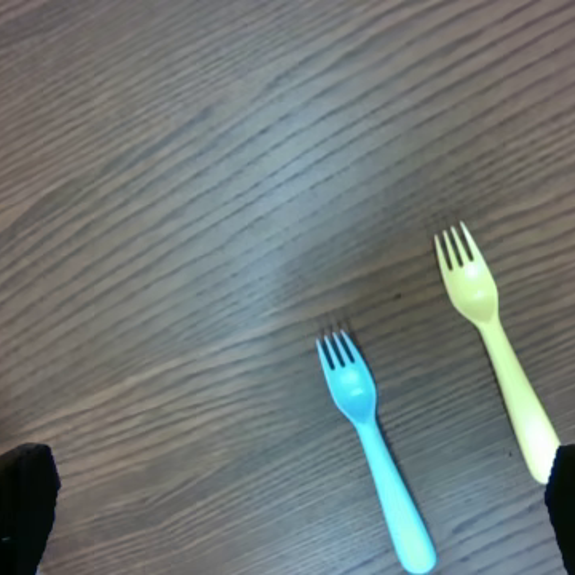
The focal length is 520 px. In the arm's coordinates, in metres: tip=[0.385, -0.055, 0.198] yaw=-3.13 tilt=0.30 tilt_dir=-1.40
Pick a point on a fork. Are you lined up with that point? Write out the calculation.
Fork: pixel (347, 372)
Going straight down, the gripper lands at: (314, 299)
Offset right in the picture ~ 0.020 m
Offset up in the picture ~ -0.040 m
Picture right, in the arm's axes = (cos(yaw), sin(yaw)) = (cos(-3.13), sin(-3.13)) = (-1.000, -0.012)
Picture up, in the arm's axes = (-sin(yaw), cos(yaw)) = (0.012, -1.000)
Move = offset right * picture right + offset up * picture up = 0.020 * (-1.000, -0.012) + (-0.040) * (0.012, -1.000) = (-0.020, 0.040) m
New position = tip + move = (0.385, -0.055) + (-0.020, 0.040) = (0.365, -0.015) m
Distance to move = sqrt((-0.020)**2 + 0.040**2) = 0.045 m
Lined up (within 0.02 m)? 0.045 >= 0.02, so no
